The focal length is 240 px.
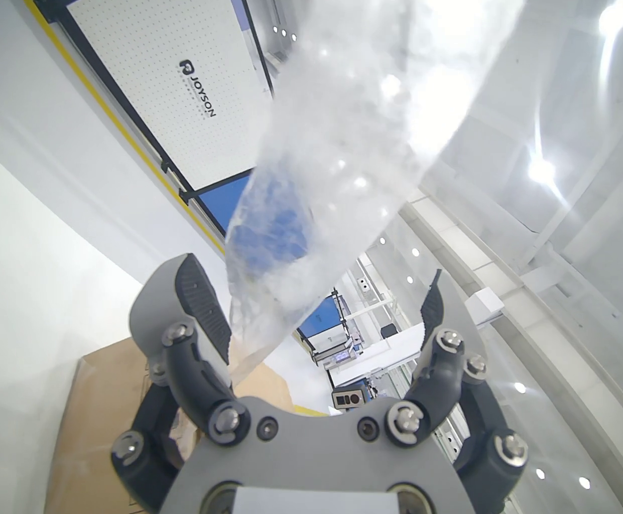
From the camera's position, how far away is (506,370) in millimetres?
7047

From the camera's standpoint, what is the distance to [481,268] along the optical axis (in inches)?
290.76

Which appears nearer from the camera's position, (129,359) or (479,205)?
(129,359)

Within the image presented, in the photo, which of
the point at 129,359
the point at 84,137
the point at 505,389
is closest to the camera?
the point at 129,359

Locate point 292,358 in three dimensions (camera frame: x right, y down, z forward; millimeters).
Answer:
(-311, 1723, 4051)

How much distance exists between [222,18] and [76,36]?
868mm

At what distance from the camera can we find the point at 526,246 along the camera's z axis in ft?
22.68

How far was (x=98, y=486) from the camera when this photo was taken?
0.587 feet

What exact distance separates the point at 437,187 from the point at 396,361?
260.41 inches

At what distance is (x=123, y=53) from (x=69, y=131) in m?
0.72

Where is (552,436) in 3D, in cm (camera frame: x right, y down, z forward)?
(680.9, 512.4, 575.7)

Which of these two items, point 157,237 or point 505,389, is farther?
point 505,389

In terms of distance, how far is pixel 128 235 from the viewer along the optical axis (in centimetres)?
133.9

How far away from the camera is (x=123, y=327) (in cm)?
36.2

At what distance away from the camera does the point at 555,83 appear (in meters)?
4.78

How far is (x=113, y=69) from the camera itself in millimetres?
1480

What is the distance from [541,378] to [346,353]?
5.66 metres

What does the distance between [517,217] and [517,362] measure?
14.704 ft

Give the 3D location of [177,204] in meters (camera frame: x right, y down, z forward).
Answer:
(-1.158, -0.454, 2.082)

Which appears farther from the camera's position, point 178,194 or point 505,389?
point 505,389

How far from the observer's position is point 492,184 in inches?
287.36

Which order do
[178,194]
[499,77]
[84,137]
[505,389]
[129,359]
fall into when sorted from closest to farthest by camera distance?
[129,359] < [84,137] < [178,194] < [499,77] < [505,389]

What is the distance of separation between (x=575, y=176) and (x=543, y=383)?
5675mm
